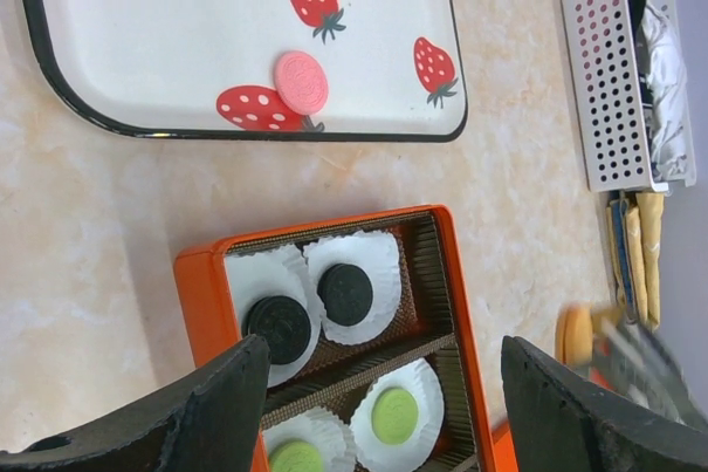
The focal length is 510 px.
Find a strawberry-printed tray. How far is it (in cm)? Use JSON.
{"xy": [158, 67], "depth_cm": 30.3}
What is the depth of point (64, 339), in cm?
26.5
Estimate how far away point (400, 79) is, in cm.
44.5
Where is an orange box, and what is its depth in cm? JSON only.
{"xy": [420, 225], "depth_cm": 41.1}
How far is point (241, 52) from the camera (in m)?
0.341
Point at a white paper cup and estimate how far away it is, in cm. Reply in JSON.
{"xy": [393, 456], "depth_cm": 40.0}
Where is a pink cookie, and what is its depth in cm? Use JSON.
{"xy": [300, 76], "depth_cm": 36.6}
